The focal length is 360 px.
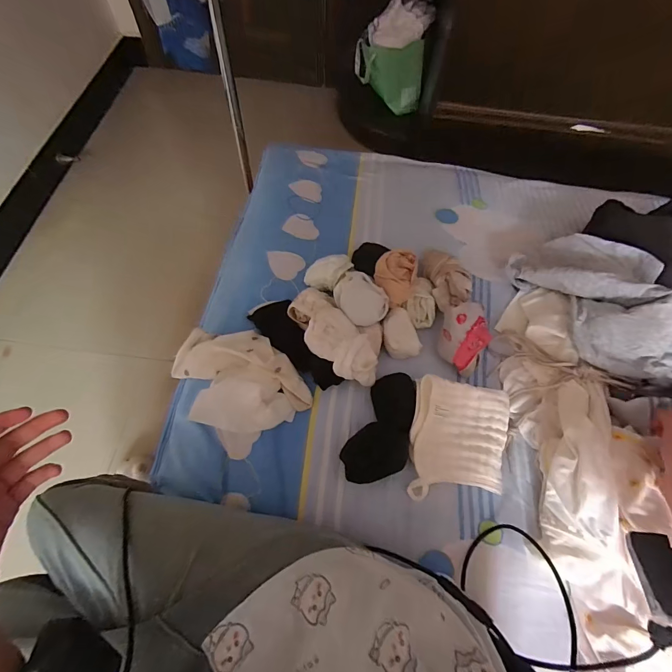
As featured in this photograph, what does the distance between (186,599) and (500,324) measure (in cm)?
54.6

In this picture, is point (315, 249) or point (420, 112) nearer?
point (315, 249)

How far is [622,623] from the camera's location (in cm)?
41.2

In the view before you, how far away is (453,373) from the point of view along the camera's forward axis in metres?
0.555

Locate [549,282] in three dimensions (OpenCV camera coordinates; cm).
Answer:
(32.9, -8.2, 56.0)

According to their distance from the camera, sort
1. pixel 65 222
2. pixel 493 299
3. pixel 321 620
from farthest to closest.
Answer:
pixel 65 222
pixel 493 299
pixel 321 620

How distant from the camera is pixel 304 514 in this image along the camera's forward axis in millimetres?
466

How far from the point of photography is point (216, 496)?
18.56 inches

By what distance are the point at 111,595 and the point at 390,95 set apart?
171.4 cm

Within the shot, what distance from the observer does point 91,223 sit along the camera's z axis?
121.7cm

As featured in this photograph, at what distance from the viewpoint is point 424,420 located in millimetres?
483

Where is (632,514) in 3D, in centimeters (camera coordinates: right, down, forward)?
(34.2, 20.5, 41.8)

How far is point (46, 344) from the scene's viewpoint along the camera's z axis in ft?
3.783

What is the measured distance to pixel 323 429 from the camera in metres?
0.508

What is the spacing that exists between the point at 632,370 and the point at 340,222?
0.507 meters

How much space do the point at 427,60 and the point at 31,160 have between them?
57.19 inches

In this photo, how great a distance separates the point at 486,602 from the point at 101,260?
1418 millimetres

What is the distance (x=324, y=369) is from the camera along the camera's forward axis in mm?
520

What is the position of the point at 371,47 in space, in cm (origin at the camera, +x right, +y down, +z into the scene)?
(13.9, -110.5, 139.8)

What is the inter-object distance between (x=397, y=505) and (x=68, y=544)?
1.252 feet

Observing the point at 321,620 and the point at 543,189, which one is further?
the point at 543,189

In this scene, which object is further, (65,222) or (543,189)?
(65,222)

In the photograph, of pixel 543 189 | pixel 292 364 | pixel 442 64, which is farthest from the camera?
pixel 442 64
